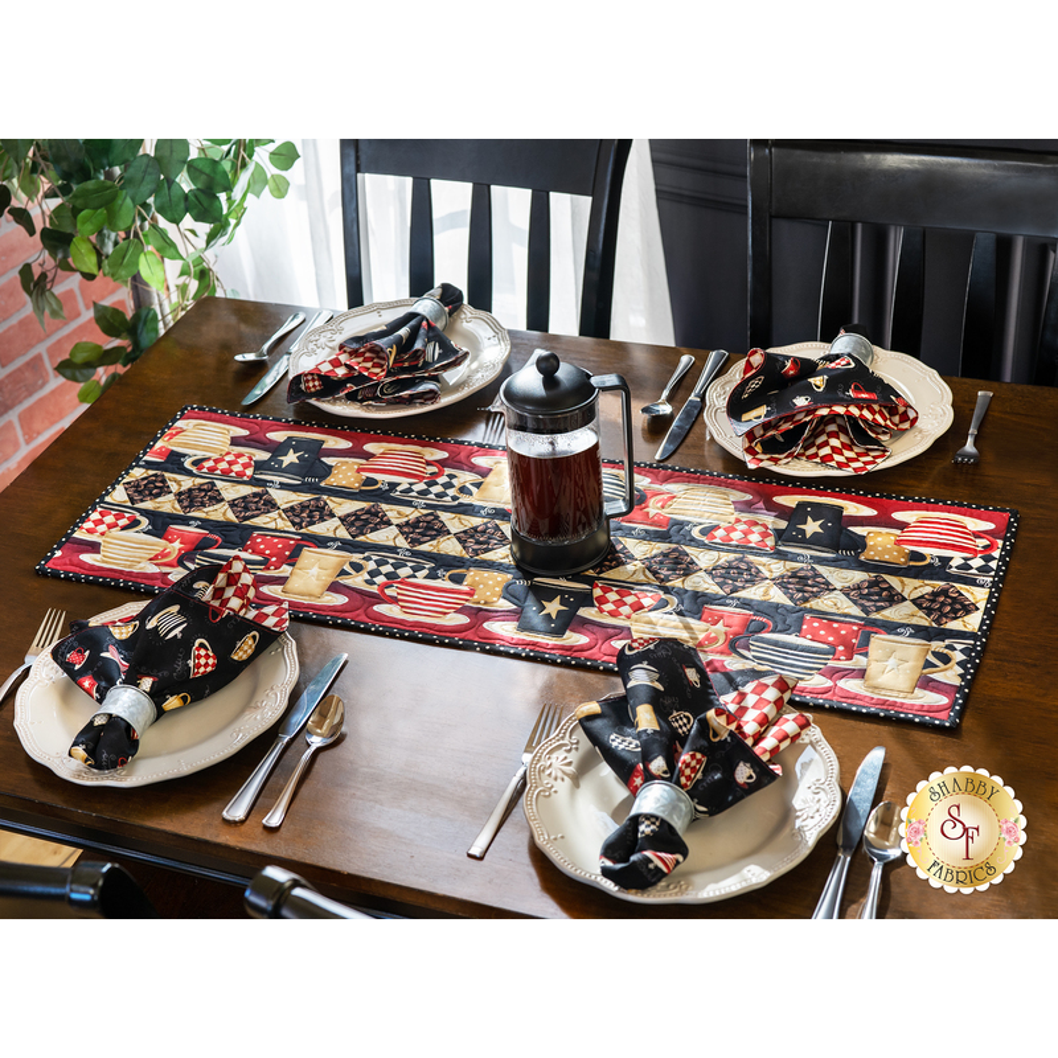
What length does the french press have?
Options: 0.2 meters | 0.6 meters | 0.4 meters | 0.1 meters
0.2 meters
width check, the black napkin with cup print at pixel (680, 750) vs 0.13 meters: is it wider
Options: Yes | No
Yes
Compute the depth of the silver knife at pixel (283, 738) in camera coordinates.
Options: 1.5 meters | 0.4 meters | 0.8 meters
1.5 meters
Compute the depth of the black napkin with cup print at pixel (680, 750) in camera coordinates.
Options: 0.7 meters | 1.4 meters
1.4 meters
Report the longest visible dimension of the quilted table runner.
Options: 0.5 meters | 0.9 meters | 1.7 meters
0.9 meters
